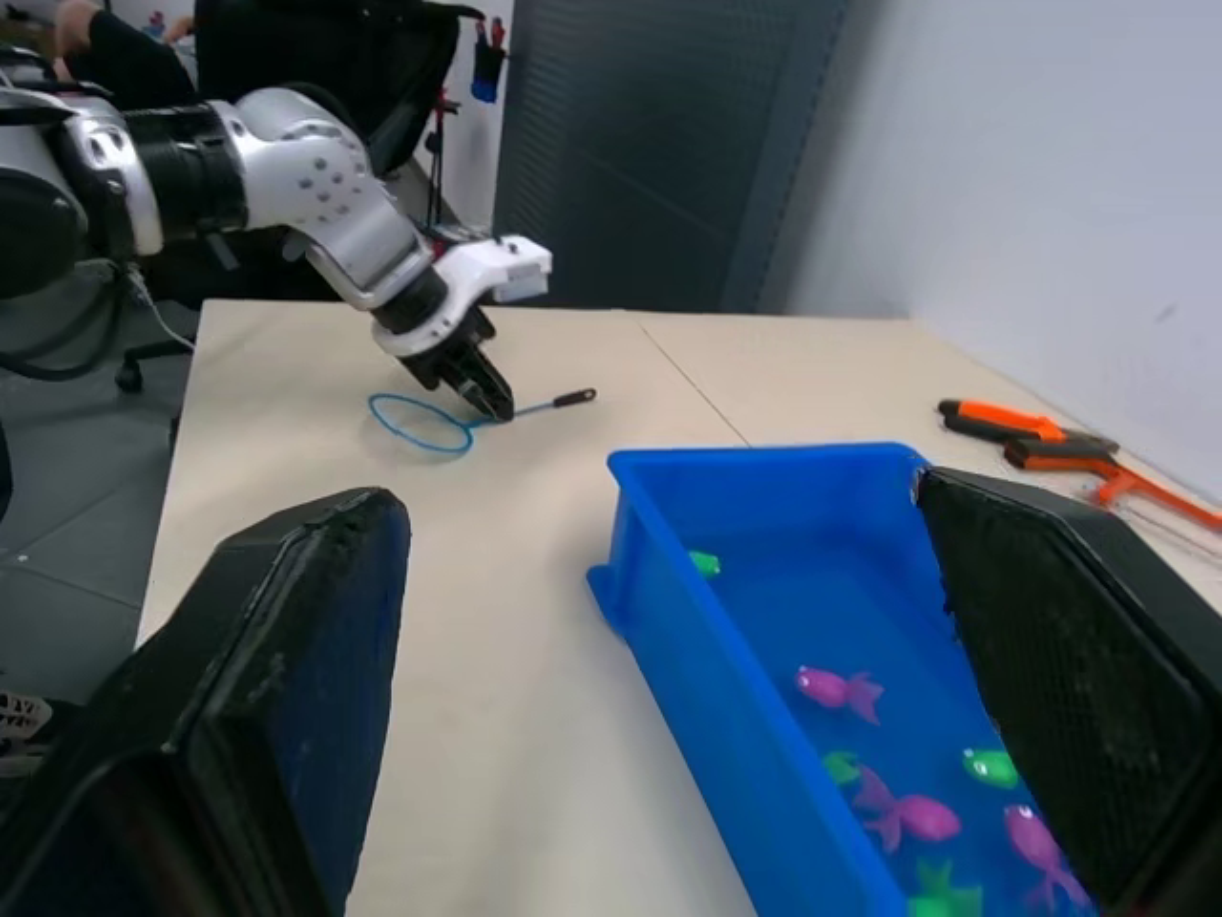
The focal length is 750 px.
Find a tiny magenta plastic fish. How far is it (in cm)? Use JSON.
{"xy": [854, 692], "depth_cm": 34.3}
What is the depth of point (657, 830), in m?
0.272
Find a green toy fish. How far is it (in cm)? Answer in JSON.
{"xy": [842, 759], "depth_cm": 30.8}
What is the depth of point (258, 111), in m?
0.370
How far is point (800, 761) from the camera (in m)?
0.234
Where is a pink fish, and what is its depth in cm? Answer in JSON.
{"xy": [927, 820], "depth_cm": 28.2}
